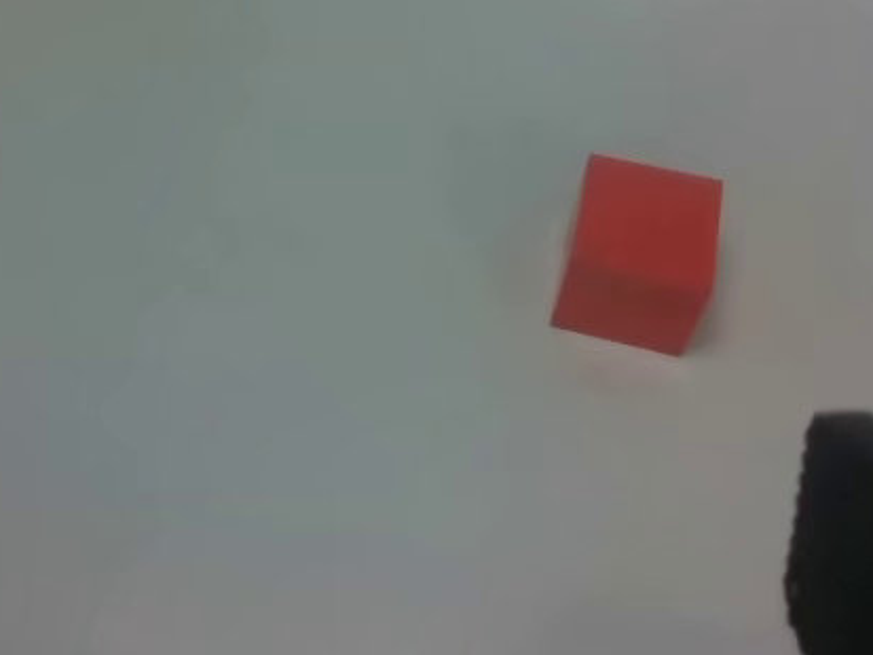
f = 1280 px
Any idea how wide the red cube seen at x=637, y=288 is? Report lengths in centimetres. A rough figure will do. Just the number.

4

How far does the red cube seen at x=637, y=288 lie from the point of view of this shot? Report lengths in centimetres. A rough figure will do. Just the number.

38

